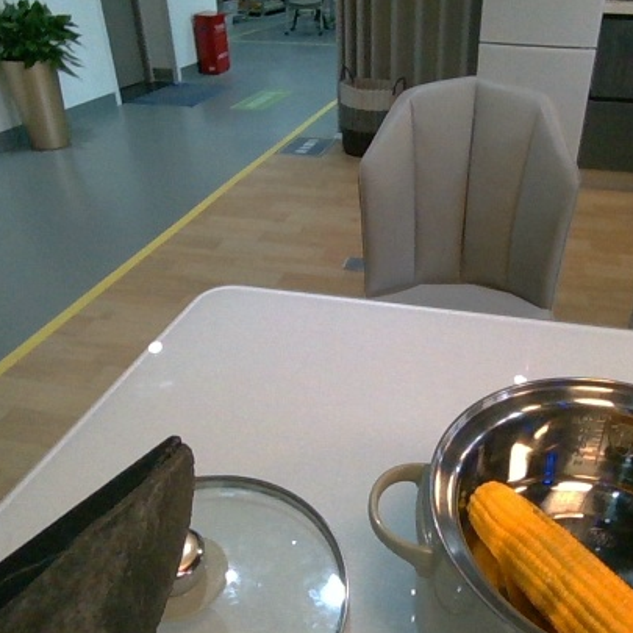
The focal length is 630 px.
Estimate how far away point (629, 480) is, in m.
0.46
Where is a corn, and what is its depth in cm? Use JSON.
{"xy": [590, 607], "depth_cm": 34.5}
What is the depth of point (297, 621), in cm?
45.3
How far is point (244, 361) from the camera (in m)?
0.75
